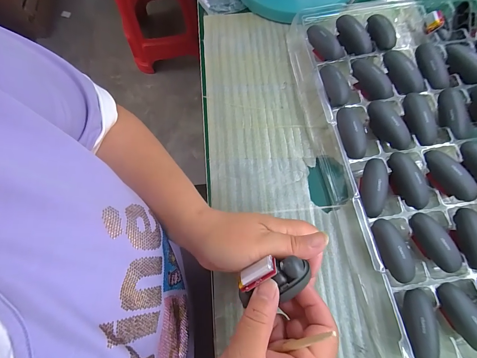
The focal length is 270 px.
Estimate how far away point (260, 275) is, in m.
0.213
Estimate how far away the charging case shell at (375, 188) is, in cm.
29.5
